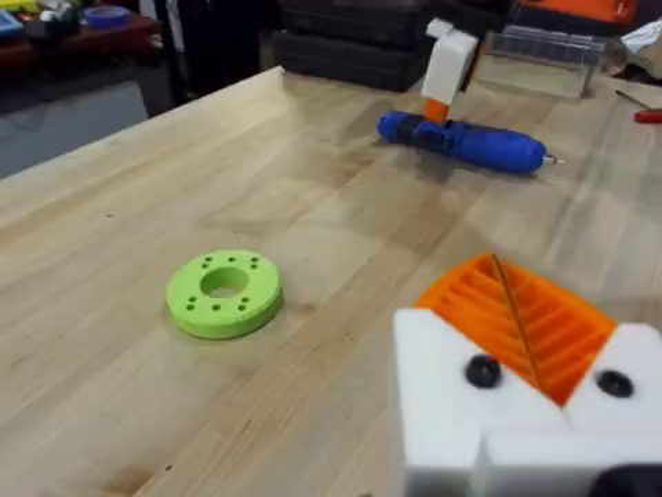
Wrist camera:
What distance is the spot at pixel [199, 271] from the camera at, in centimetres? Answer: 41.9 centimetres
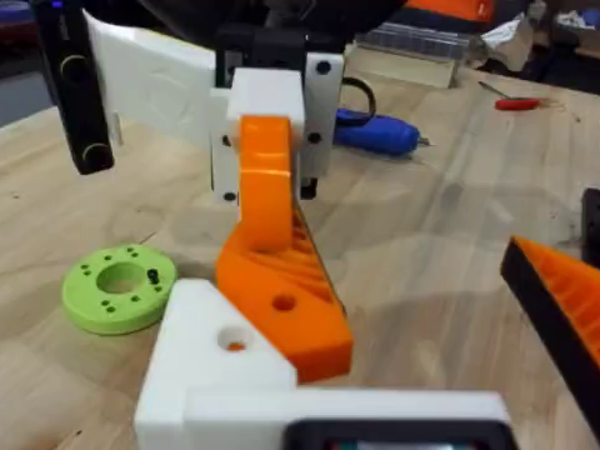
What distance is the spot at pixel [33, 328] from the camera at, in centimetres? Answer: 34.6 centimetres
